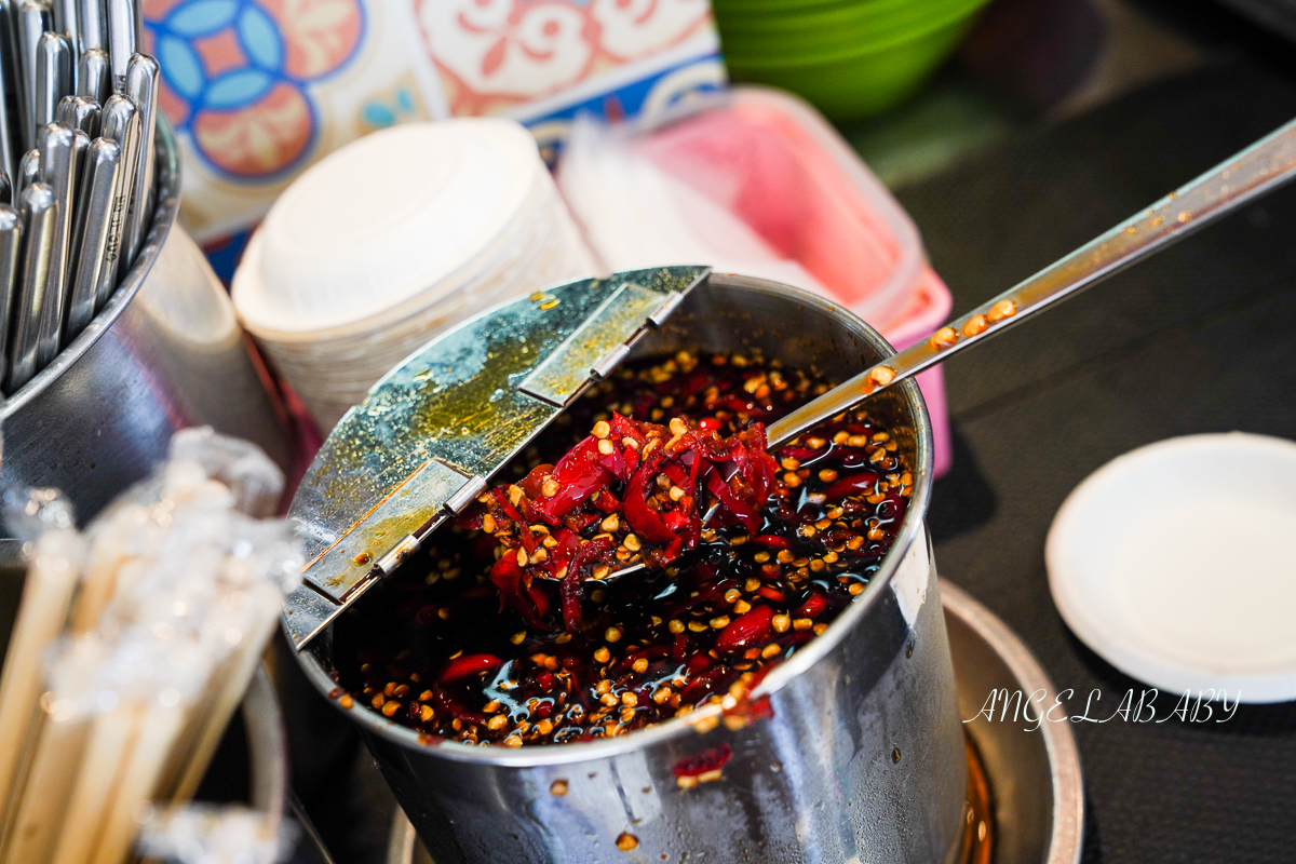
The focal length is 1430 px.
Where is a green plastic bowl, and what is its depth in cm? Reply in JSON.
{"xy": [860, 71], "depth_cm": 61.9}
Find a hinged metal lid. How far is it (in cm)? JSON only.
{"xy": [459, 427], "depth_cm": 36.3}
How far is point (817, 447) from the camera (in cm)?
36.5
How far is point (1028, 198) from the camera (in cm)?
60.6
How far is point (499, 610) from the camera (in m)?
0.347
